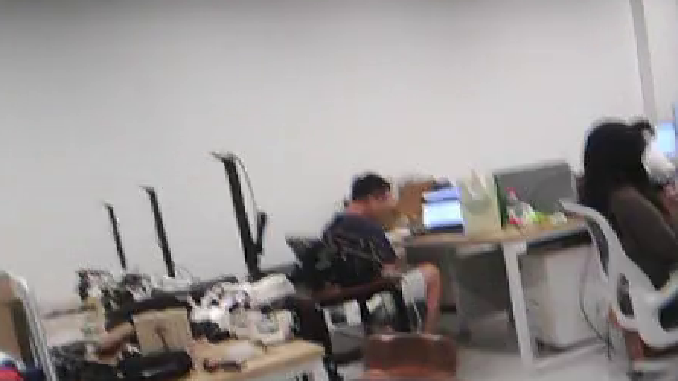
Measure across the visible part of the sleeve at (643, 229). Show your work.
Physical size ≈ 13.6 cm
Edge pixels: (633, 240), (660, 213)
Apparent size = √((660 − 633)² + (240 − 213)²) = 38 px
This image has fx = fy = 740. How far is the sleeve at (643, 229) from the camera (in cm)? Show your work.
Distance = focal length × physical size ÷ apparent size = 740 × 13.6 ÷ 38 = 264.8 cm
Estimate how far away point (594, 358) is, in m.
3.689
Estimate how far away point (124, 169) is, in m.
3.526
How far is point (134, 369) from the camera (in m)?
1.742
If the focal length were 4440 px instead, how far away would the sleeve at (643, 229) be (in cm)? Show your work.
Distance = focal length × physical size ÷ apparent size = 4440 × 13.6 ÷ 38 = 1589.1 cm
